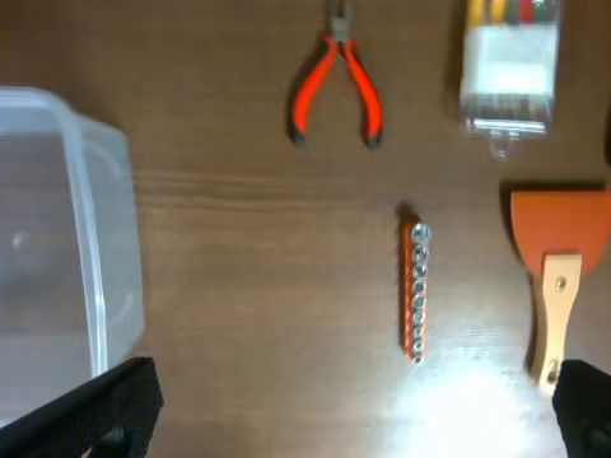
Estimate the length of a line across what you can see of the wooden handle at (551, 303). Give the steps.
Actual span: about 11.8 cm
Endpoints: (535, 380), (563, 254)
Apparent span = sqrt((563 - 535)^2 + (380 - 254)^2) = 129 px
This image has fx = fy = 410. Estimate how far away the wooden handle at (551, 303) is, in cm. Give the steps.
Depth = focal length * actual span / apparent span = 410 * 11.8 / 129 = 37.5 cm
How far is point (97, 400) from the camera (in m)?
0.07
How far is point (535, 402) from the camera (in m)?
0.39
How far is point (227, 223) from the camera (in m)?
0.33
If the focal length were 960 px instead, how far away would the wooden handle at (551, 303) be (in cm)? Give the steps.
Depth = focal length * actual span / apparent span = 960 * 11.8 / 129 = 87.8 cm
